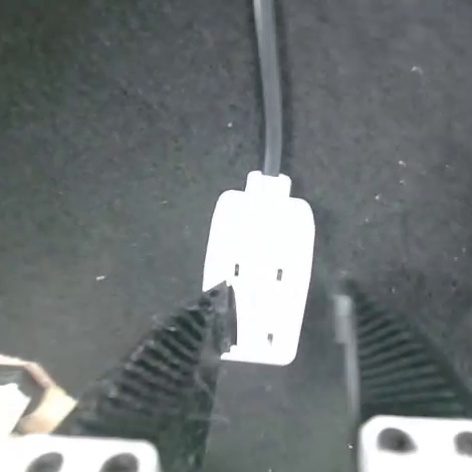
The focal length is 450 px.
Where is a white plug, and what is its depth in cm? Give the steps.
Position in the image: (262, 230)
Edges: (205, 260), (310, 275)
Size in the image = sqrt((310 - 205)^2 + (275 - 260)^2) = 106 px
Physical size: about 3.2 cm
Depth = focal length * physical size / size in the image = 450 * 3.2 / 106 = 13.6 cm
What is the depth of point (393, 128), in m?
0.13
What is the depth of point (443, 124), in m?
0.13
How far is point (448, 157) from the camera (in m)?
0.13
